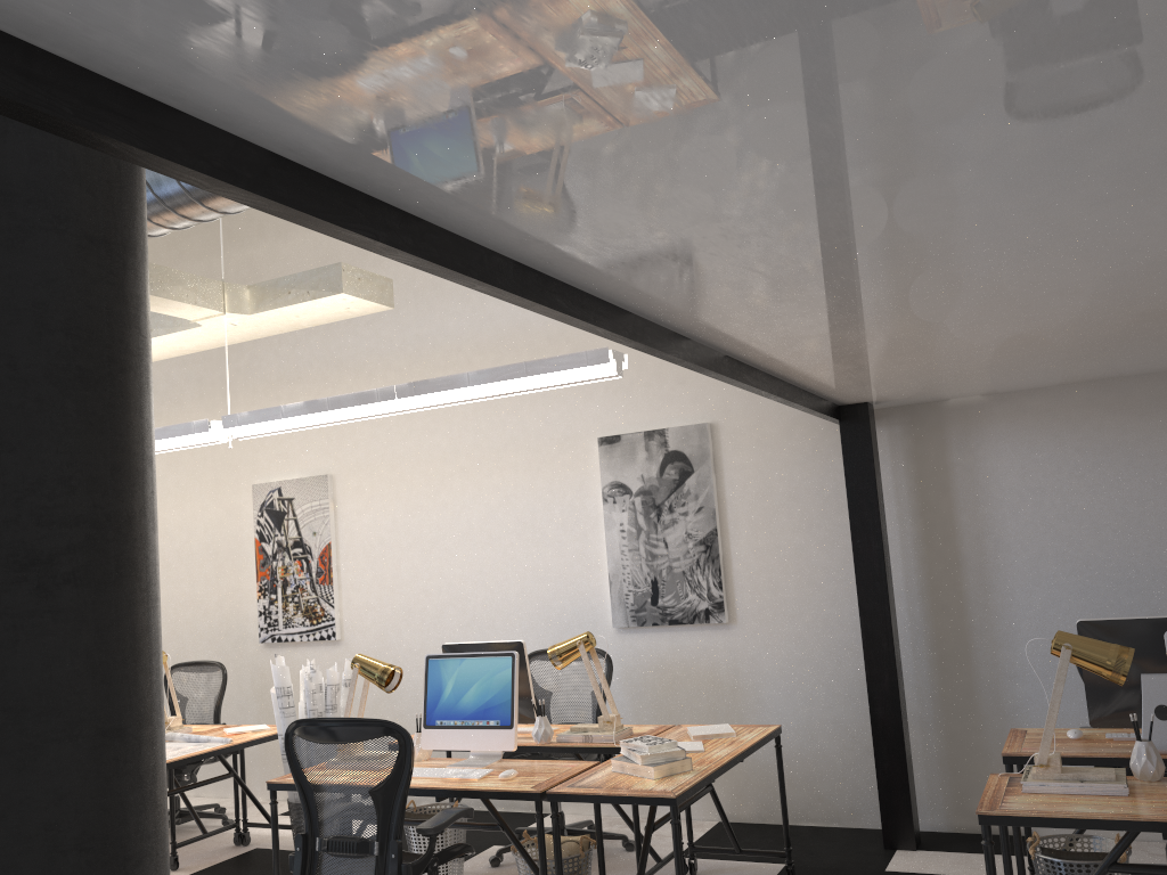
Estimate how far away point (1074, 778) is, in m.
3.271
